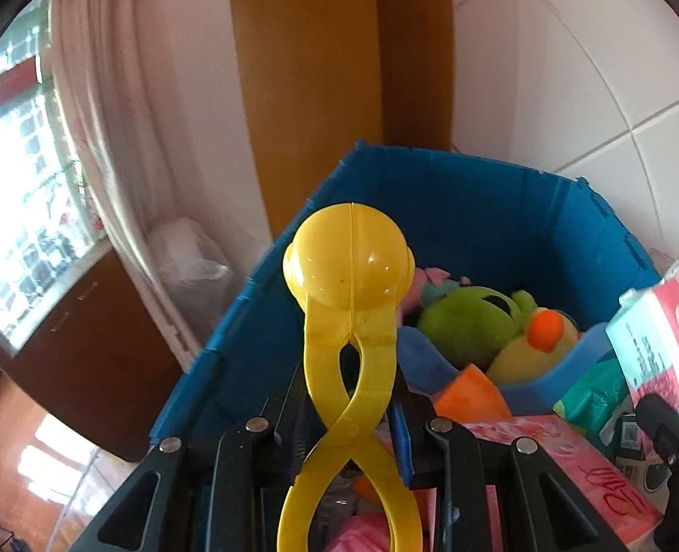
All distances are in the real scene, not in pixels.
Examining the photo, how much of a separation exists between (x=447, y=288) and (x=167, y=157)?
1090 millimetres

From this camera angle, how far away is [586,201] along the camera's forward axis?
31.9 cm

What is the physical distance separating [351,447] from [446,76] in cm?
53.0

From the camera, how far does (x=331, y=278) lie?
10.2 cm

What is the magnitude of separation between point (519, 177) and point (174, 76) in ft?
3.432

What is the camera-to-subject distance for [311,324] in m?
0.100

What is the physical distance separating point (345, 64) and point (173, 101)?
2.421 feet

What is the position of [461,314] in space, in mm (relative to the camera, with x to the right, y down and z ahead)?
(141, 43, 310)

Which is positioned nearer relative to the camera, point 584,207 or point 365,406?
point 365,406

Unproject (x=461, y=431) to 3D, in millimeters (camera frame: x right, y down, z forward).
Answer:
(35, 44, 69)

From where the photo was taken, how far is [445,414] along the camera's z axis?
164mm

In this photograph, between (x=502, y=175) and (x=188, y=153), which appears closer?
(x=502, y=175)

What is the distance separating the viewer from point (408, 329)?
0.938 ft

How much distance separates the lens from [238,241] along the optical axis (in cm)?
108.2

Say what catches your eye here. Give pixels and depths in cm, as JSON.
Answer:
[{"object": "green plush toy", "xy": [479, 316], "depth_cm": 29.5}]

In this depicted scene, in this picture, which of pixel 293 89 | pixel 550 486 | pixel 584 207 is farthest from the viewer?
pixel 293 89

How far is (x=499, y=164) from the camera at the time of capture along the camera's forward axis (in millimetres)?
397

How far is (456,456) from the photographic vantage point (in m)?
0.059
